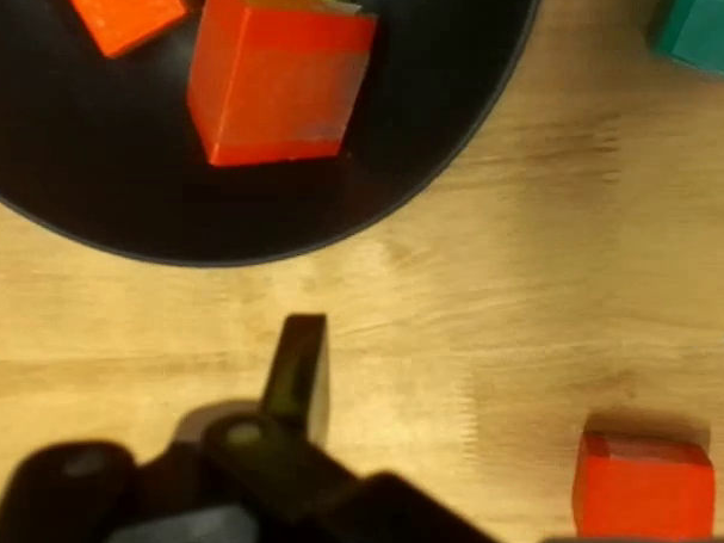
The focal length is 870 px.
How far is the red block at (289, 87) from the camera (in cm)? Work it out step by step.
Real size: about 4.2 cm
Opposite edges: (195, 56), (352, 108)
Apparent size = sqrt((352 - 195)^2 + (108 - 56)^2) = 165 px
Depth = focal length * real size / apparent size = 870 * 4.2 / 165 = 22.1 cm
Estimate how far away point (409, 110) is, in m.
0.233
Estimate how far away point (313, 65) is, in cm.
21.7
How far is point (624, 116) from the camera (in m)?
0.258
